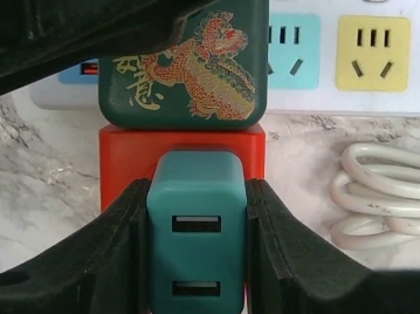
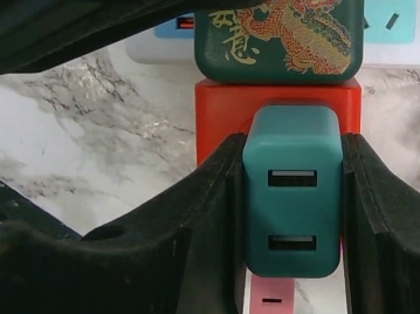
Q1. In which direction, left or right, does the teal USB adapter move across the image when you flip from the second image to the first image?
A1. left

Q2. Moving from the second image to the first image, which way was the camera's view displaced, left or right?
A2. right

